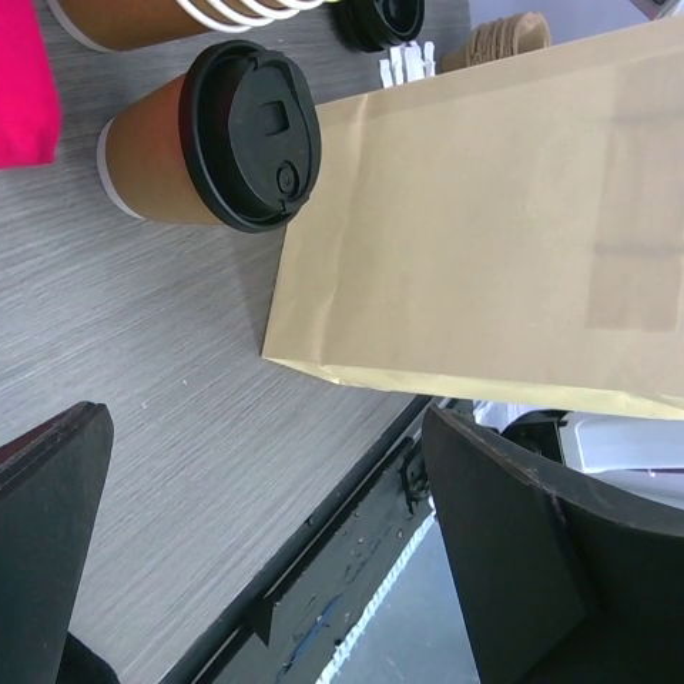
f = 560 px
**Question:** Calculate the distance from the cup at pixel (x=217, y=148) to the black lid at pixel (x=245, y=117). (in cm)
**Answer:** 2.0 centimeters

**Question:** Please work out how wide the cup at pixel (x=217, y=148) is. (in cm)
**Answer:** Something like 7.8 centimeters.

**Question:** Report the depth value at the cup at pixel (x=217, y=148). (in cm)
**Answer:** The depth is 24.1 centimeters.

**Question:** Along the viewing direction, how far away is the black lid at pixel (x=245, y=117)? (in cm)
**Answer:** 24.5 centimeters, roughly.

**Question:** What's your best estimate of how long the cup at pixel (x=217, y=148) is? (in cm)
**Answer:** Around 11.0 centimeters, longest side.

